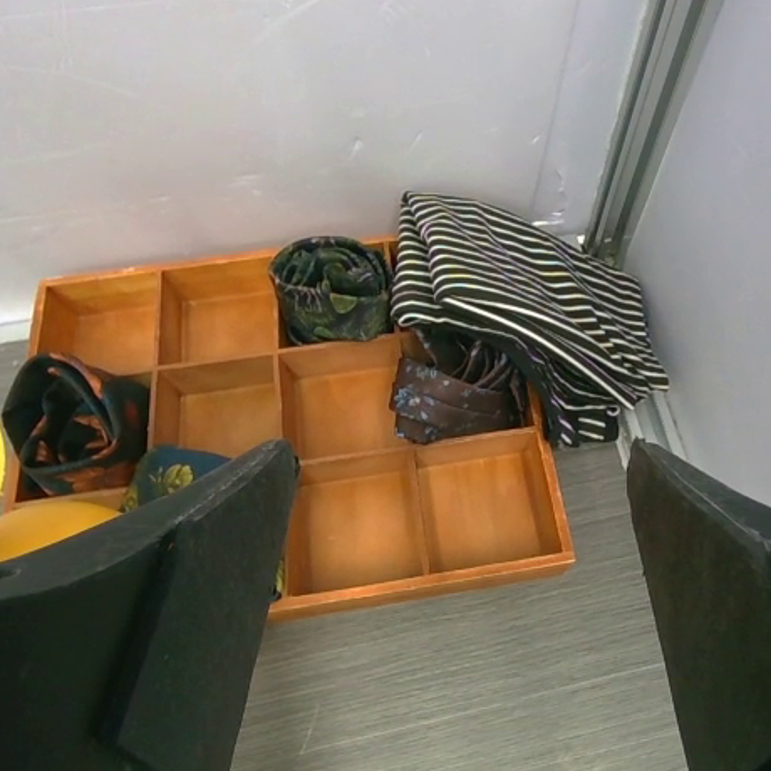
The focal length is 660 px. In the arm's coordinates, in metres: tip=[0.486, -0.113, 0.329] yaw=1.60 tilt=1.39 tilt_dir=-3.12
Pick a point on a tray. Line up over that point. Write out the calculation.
Tray: at (398, 520)
Spot straight below the gripper: (452, 642)
Offset right in the picture ~ -0.038 m
Offset up in the picture ~ 0.077 m
Picture right, in the arm's axes = (cos(yaw), sin(yaw)) = (cos(1.60), sin(1.60)) = (-0.029, 1.000)
Picture up, in the arm's axes = (-sin(yaw), cos(yaw)) = (-1.000, -0.029)
Move = offset right * picture right + offset up * picture up = -0.038 * (-0.029, 1.000) + 0.077 * (-1.000, -0.029) = (-0.076, -0.040) m
Goal = tip + move = (0.486, -0.113) + (-0.076, -0.040) = (0.410, -0.153) m
Distance to move = sqrt((-0.076)**2 + (-0.040)**2) = 0.086 m
Lined up before the move (within 0.02 m)? 0.086 >= 0.02, so no
